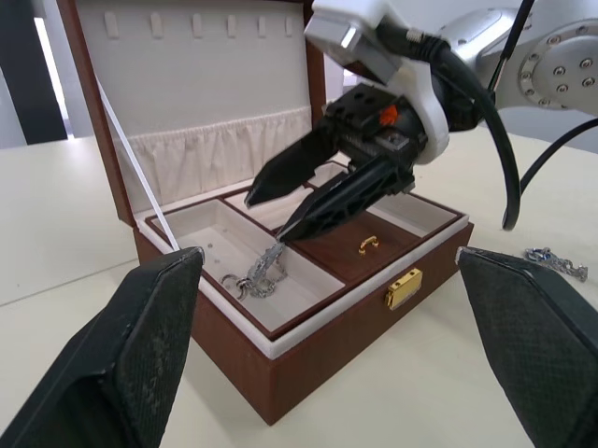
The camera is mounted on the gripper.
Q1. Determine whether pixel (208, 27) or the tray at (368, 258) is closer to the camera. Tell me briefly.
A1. The closer one is the tray at (368, 258).

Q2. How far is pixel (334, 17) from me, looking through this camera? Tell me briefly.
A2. Depth: 17.0 centimeters.

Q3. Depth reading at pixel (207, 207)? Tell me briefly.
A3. About 32.1 centimeters.

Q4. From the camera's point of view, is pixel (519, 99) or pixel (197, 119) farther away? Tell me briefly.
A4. Pixel (197, 119) is farther.

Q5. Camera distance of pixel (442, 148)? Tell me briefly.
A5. Estimated at 21.1 centimeters.

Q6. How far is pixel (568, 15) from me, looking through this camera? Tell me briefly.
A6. I'd say 19.8 centimeters.

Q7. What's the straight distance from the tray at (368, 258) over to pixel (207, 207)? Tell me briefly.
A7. It's about 14.9 centimeters.

